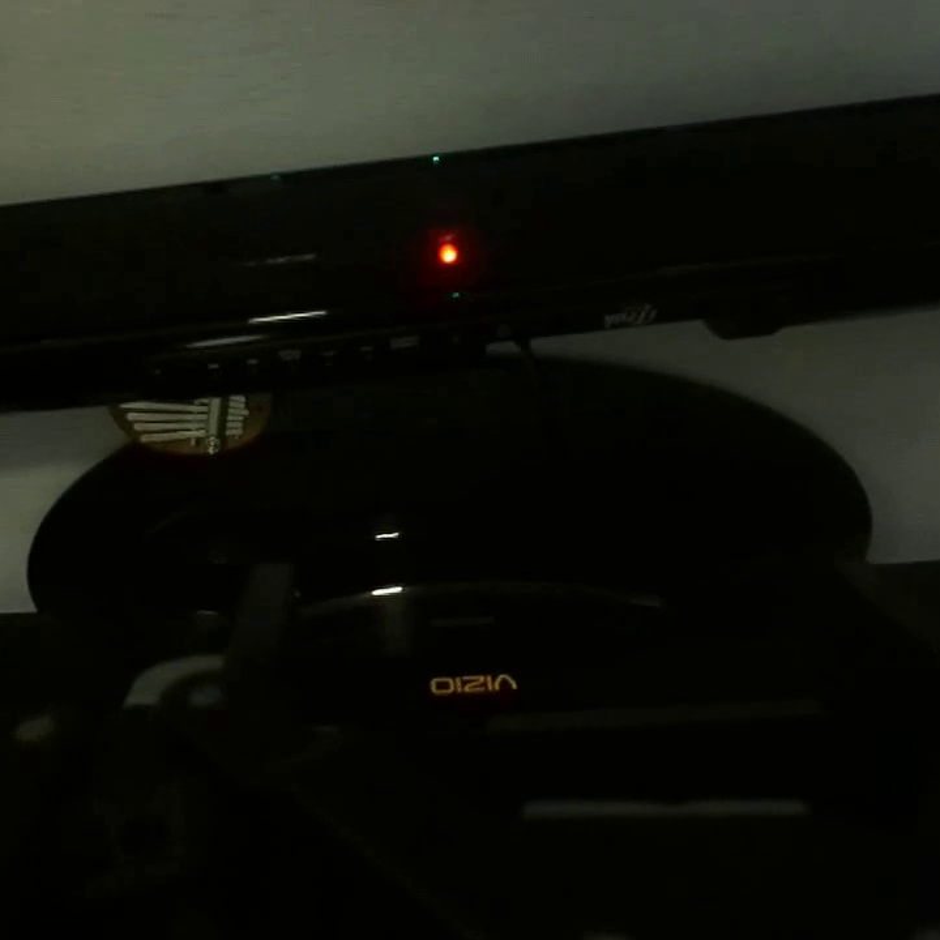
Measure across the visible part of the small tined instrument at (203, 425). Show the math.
Real span ≈ 6.3 cm
Opposite edges: (123, 431), (266, 422)
Apparent span = √((266 - 123)² + (431 - 422)²) = 143 px
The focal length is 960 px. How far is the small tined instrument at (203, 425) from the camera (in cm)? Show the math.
Depth = focal length · real span / apparent span = 960 · 6.3 / 143 = 42.3 cm
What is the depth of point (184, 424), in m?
0.402
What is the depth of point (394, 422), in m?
0.421
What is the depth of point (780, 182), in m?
0.319
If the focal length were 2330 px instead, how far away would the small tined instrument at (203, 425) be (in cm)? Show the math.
Depth = focal length · real span / apparent span = 2330 · 6.3 / 143 = 102.7 cm
